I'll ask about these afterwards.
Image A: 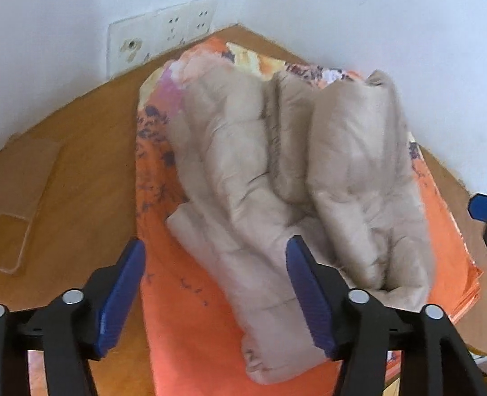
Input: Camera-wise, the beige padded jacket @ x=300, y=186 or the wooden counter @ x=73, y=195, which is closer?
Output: The beige padded jacket.
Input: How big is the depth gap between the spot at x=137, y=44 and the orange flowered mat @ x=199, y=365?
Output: Roughly 124 mm.
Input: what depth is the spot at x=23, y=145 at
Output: Roughly 222 mm.
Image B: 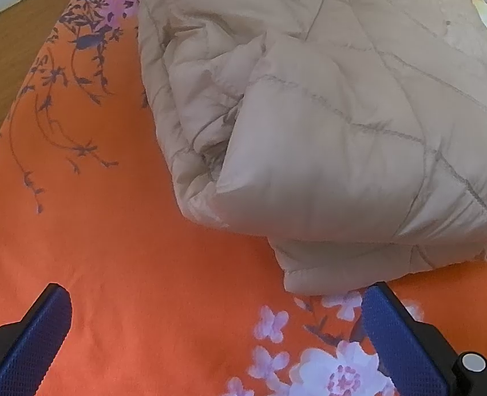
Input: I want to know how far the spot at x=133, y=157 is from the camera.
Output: Roughly 219 mm.
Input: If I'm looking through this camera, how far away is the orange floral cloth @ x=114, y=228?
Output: Roughly 194 mm.
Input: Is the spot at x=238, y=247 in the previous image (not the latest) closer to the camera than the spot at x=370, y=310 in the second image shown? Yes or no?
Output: No.
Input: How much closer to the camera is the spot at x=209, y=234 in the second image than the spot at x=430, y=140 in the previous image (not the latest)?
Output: 344 mm.
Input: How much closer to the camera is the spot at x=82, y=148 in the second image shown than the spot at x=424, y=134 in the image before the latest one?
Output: 329 mm.
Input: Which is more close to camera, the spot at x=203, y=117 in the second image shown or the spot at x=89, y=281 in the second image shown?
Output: The spot at x=203, y=117 in the second image shown.
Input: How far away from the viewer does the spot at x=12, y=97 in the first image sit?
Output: Roughly 188 mm.
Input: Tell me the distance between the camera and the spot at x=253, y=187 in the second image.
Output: Roughly 105 mm.
